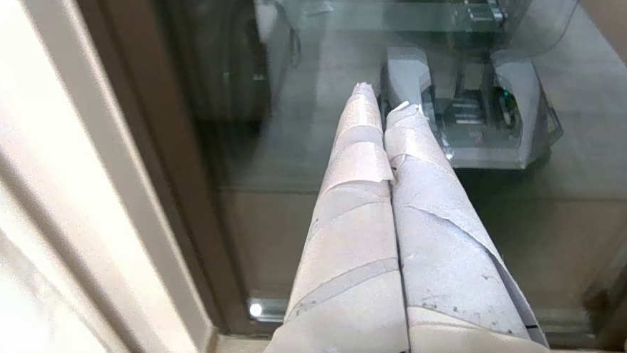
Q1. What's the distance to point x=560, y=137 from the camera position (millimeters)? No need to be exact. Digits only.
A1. 688

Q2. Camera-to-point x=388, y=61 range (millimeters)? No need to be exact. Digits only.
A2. 629

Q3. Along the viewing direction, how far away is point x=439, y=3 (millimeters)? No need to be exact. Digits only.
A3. 560

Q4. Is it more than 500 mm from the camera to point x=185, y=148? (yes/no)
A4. Yes.

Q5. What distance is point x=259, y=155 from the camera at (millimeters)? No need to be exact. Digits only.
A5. 780

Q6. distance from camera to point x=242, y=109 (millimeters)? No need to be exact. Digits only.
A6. 709

